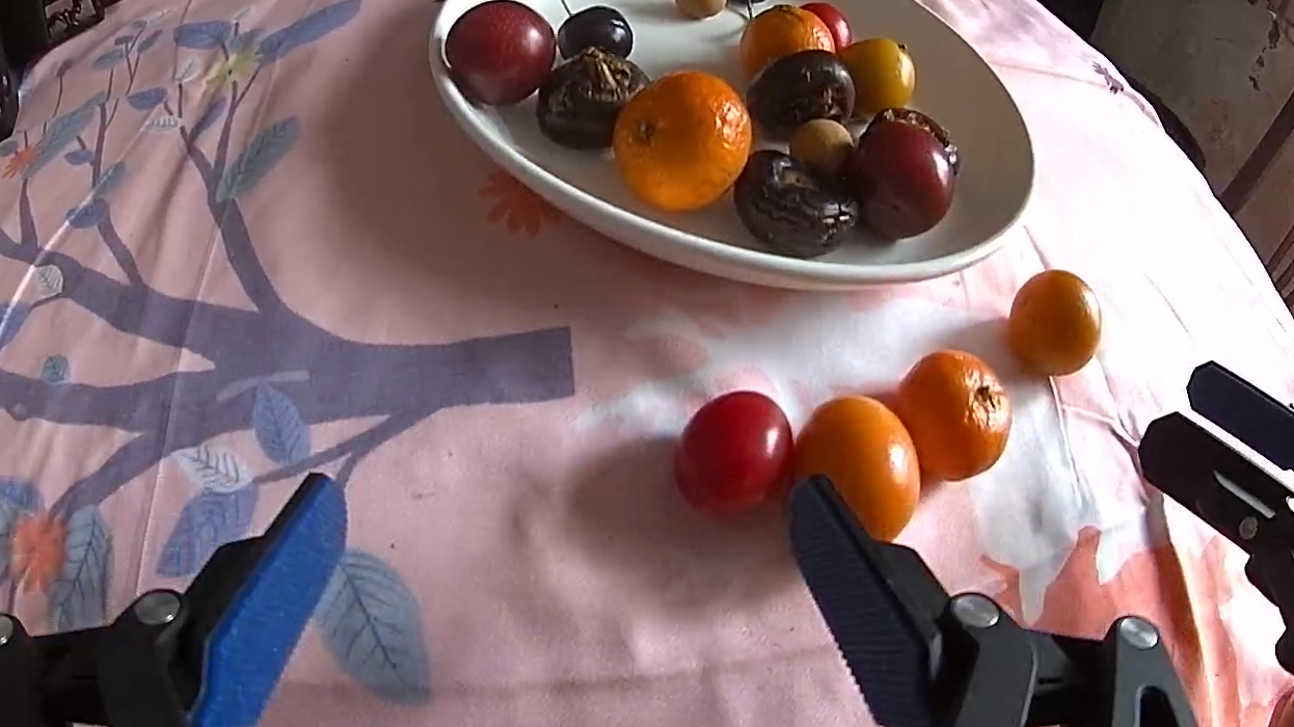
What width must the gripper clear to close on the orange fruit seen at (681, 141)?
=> around 44 millimetres
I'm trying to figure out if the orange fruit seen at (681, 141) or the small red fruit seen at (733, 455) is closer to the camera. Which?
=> the small red fruit
